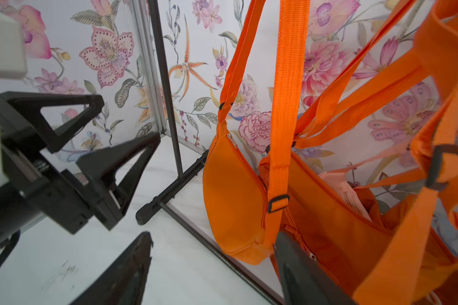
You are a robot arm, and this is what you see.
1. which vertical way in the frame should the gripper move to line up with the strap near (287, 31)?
Up
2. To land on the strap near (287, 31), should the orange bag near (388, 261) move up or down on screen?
Up
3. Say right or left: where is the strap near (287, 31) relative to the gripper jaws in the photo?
Right
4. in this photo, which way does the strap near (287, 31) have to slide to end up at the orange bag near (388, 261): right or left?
Right
